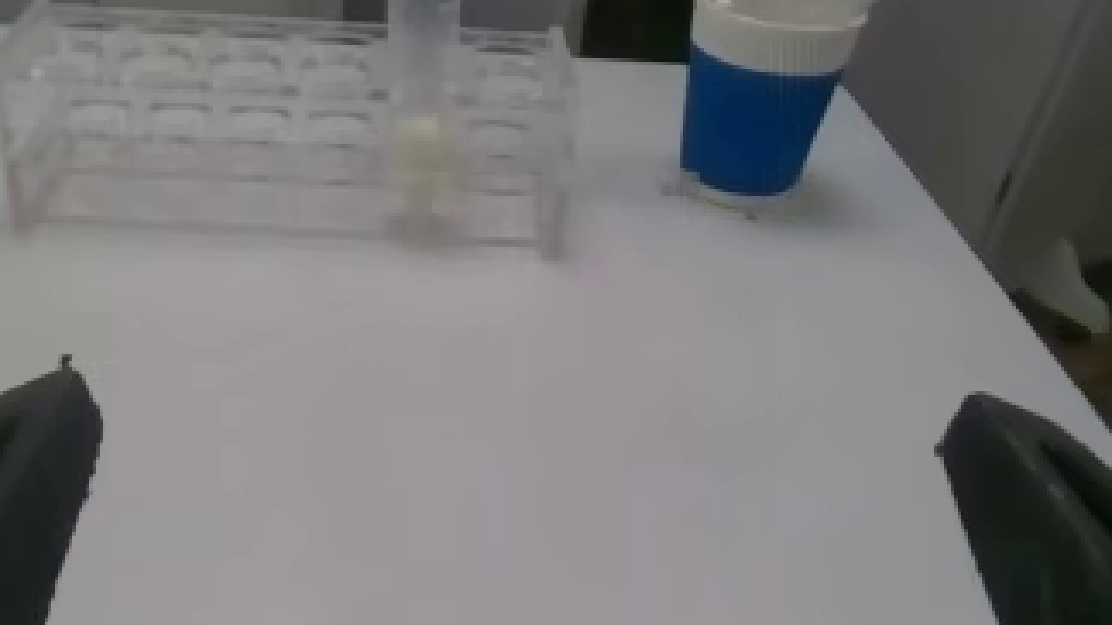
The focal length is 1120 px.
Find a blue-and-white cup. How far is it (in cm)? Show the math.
Position in the image: (773, 29)
Edges: (686, 81), (833, 94)
Size in pixels = √((833 - 686)² + (94 - 81)²) = 148 px
True size ≈ 6.6 cm
Depth = focal length × true size / size in pixels = 1120 × 6.6 / 148 = 49.9 cm
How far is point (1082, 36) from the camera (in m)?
1.45
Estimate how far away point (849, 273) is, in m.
0.50
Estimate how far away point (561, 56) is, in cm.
48.7
